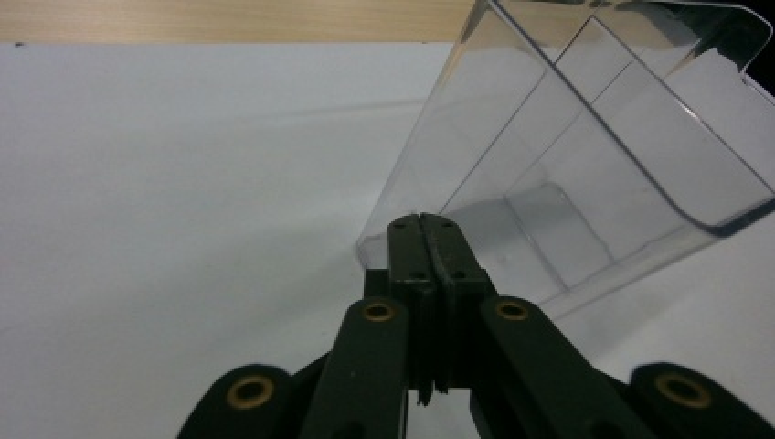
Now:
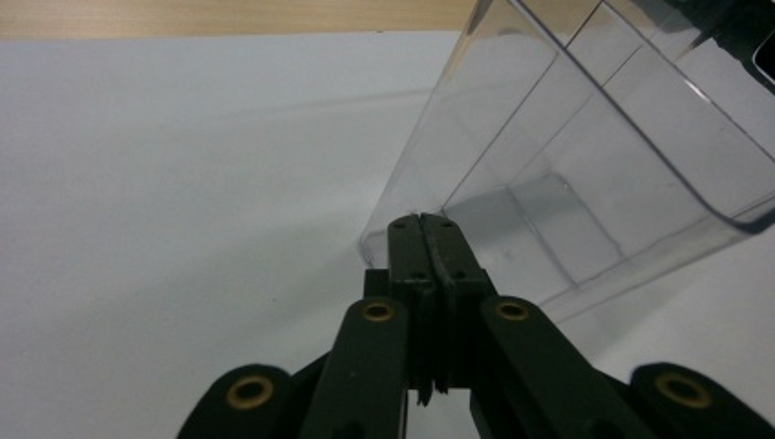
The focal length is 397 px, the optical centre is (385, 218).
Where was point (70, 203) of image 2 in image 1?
[173, 185]
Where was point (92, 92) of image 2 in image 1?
[182, 90]
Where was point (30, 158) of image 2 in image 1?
[138, 145]
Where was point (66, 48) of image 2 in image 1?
[158, 51]
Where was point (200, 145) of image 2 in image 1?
[276, 139]
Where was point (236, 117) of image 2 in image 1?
[305, 116]
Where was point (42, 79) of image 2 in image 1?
[141, 78]
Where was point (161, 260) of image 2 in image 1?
[252, 237]
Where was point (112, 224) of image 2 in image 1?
[209, 204]
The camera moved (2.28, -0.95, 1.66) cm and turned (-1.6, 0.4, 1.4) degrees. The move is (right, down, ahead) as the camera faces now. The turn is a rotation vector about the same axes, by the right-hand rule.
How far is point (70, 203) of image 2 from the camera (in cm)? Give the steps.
Match in image 1: (173, 185)
Lens distortion: small
With the camera's turn undone = (173, 185) rotated by (1.6, -0.4, -1.4) degrees = (168, 179)
Disparity in x = 168 − 70 = 98 px
Pixels from centre = 168 − 385 = -217 px
Depth = (focal length × move right − pixels from centre × move ahead) ÷ disparity = (397 × 2.28 − (-217) × 1.66) ÷ 98 = (905.16 − (-360.22)) ÷ 98 = 1265.38 ÷ 98 = 12.9 cm
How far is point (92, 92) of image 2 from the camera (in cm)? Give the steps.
Match in image 1: (182, 90)
Lens distortion: small
With the camera's turn undone = (182, 90) rotated by (1.6, -0.4, -1.4) degrees = (173, 82)
Disparity in x = 173 − 92 = 81 px
Pixels from centre = 173 − 385 = -212 px
Depth = (focal length × move right − pixels from centre × move ahead) ÷ disparity = (397 × 2.28 − (-212) × 1.66) ÷ 81 = (905.16 − (-351.92)) ÷ 81 = 1257.08 ÷ 81 = 15.5 cm
